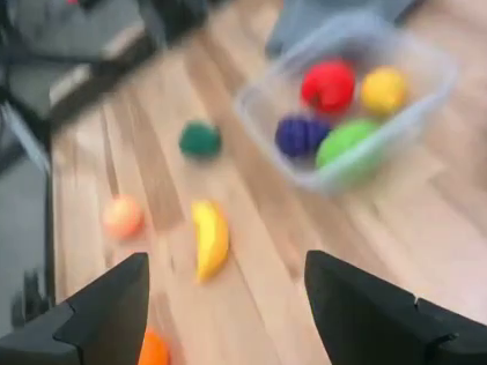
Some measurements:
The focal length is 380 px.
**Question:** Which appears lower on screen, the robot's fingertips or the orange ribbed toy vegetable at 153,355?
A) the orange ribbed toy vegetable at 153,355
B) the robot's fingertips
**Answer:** A)

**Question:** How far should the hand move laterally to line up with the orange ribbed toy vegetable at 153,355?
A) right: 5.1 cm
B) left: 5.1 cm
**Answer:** B)

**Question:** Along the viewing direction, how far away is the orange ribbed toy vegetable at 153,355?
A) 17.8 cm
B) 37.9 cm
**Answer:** B)

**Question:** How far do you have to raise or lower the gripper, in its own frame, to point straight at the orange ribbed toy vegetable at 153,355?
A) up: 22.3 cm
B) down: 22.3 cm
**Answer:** B)

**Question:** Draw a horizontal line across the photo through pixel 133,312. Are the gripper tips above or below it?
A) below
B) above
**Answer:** B)

